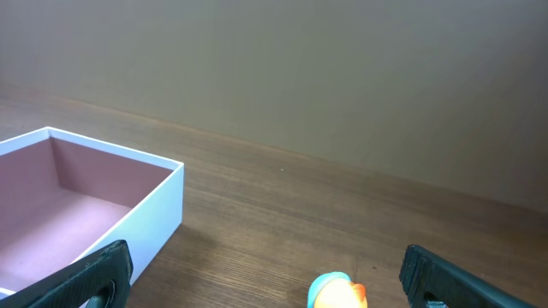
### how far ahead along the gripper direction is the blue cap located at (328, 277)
12.7cm.

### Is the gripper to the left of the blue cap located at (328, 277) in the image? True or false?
True.

